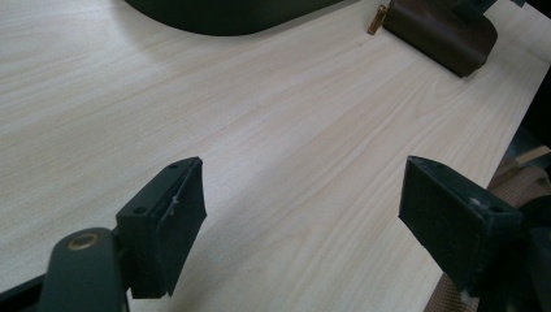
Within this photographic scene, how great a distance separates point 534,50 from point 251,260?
1.497ft

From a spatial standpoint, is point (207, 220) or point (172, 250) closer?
point (172, 250)

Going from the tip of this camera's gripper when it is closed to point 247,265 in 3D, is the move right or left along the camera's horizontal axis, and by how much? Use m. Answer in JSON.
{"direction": "left", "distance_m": 0.023}

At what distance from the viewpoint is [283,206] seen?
0.155 metres

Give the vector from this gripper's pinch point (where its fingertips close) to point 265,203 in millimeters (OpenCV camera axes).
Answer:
(-15, 18, 39)

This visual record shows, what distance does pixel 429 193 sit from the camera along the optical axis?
0.081 m

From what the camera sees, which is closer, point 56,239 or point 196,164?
point 196,164

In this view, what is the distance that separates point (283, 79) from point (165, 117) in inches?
3.42

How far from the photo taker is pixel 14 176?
125 mm

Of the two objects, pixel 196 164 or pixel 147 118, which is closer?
pixel 196 164

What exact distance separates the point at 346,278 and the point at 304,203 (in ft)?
0.145

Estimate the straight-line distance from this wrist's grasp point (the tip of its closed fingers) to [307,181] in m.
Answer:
0.054

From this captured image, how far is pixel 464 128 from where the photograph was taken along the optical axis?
236mm

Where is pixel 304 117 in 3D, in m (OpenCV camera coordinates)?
(0.019, -0.026, 0.190)

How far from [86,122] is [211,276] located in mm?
101

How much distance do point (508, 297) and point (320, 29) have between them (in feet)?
0.765

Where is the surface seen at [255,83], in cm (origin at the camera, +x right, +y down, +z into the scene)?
(-1.4, -4.9, 19.3)

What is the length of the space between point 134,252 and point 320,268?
10.2 centimetres

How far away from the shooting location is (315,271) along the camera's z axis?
0.466 feet

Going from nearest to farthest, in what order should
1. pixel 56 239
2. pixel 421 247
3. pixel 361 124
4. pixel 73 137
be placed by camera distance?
1. pixel 56 239
2. pixel 73 137
3. pixel 421 247
4. pixel 361 124

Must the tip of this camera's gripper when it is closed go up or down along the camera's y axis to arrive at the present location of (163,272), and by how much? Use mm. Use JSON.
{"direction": "down", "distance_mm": 21}

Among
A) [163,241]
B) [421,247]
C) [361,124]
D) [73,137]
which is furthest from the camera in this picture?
[361,124]

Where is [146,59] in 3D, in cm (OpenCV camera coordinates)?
(-8.2, -6.1, 17.7)

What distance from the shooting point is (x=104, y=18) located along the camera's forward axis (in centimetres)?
18.3

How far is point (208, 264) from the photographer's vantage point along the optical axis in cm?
13.0

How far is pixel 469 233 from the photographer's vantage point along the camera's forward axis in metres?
0.067

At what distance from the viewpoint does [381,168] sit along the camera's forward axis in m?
0.187
